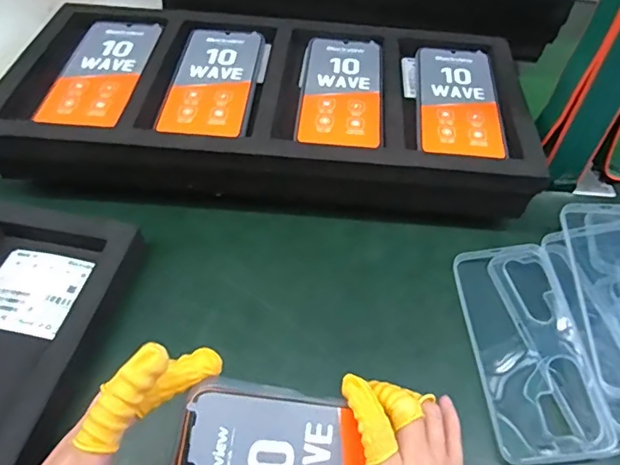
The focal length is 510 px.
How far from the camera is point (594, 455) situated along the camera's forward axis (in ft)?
1.162

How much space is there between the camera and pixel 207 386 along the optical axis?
282 millimetres

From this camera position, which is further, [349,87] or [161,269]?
[349,87]

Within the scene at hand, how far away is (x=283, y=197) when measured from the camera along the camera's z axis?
477 millimetres

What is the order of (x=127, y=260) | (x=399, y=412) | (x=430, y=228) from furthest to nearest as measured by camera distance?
1. (x=430, y=228)
2. (x=127, y=260)
3. (x=399, y=412)

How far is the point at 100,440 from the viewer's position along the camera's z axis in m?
0.241

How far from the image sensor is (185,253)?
464 millimetres

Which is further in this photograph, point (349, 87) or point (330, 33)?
point (330, 33)

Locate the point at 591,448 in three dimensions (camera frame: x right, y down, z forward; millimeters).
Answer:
(196, 151, 351)

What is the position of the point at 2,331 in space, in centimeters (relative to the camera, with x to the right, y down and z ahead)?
(-23.5, 7.5, 40.8)

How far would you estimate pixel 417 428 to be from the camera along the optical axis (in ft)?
0.990

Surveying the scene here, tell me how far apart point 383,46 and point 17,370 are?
0.447 m

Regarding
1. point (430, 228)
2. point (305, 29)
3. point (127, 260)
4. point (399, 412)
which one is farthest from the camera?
point (305, 29)

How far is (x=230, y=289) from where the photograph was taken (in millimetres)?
444

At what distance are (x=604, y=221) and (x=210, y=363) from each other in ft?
1.215

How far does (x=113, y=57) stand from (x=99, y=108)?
82mm

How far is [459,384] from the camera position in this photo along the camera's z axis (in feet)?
1.308

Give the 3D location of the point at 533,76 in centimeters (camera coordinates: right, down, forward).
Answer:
(31.0, -21.7, 68.9)

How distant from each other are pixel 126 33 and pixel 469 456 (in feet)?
1.701

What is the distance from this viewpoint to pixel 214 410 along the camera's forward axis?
0.277 metres

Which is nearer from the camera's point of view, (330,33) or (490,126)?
(490,126)

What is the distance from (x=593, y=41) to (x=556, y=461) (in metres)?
0.324

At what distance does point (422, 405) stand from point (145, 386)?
0.531 feet
